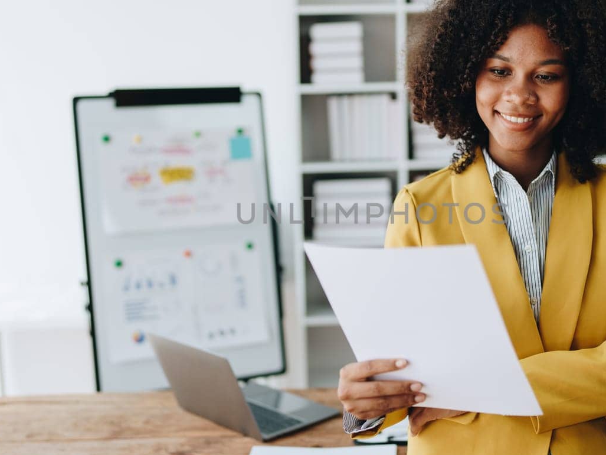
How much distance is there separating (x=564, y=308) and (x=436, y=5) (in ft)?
1.80

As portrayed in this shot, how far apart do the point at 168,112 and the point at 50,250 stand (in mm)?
1366

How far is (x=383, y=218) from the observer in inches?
127

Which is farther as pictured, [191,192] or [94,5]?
[94,5]

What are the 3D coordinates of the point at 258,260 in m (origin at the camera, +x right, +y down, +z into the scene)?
(-0.14, 0.11, 2.47)

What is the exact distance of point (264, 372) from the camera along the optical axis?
8.04ft

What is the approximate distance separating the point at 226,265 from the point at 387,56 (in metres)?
1.43

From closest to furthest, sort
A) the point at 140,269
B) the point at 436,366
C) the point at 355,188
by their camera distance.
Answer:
the point at 436,366 < the point at 140,269 < the point at 355,188

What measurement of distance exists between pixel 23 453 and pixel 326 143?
208 cm

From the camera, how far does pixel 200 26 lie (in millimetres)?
3385

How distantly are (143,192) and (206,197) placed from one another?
190 mm

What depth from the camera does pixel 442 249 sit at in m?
0.88

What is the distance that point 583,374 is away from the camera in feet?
3.36

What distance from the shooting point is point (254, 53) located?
3387mm

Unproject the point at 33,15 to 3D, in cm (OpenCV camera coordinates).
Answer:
(-115, -91, 340)

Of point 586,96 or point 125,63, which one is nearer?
point 586,96

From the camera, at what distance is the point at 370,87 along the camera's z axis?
10.2 ft

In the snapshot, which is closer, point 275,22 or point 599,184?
point 599,184

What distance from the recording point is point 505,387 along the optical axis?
0.97 m

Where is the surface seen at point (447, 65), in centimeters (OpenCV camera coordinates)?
(24, -26, 124)

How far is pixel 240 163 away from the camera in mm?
2468

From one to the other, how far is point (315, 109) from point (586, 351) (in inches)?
99.1

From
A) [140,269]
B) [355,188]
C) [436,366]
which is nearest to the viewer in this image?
[436,366]
